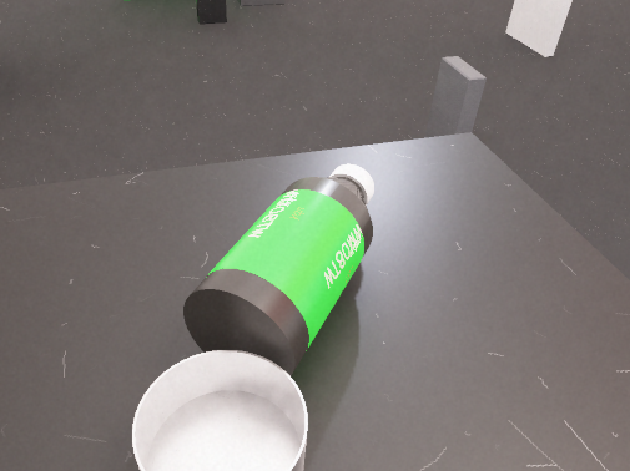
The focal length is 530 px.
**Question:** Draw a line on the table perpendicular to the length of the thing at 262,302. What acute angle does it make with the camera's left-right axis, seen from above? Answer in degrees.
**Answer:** 22

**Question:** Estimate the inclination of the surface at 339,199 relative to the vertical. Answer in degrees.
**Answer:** 67

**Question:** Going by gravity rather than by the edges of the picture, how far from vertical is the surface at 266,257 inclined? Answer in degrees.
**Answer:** 89

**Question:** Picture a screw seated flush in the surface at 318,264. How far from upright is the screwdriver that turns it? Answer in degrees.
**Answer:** 44

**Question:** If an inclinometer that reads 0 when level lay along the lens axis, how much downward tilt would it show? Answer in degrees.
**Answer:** 40

